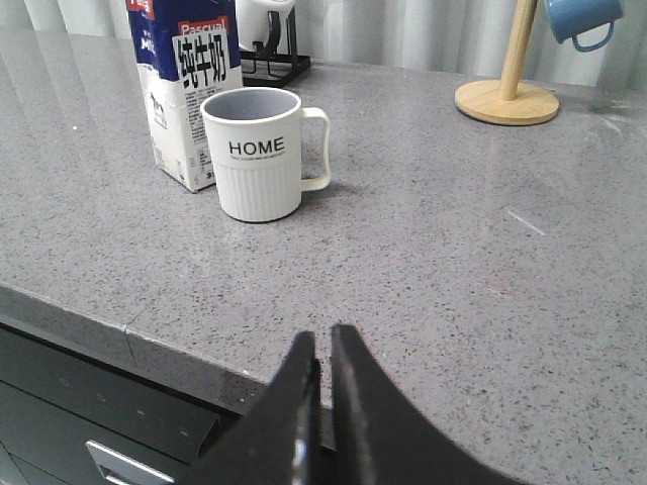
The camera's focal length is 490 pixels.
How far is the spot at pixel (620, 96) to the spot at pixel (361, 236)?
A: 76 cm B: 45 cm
B

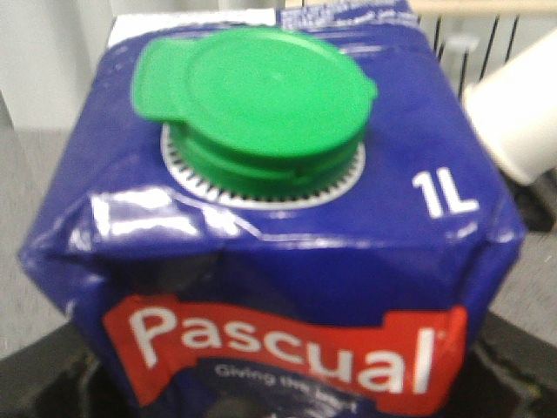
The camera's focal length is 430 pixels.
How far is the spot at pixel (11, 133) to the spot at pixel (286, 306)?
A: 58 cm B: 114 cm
A

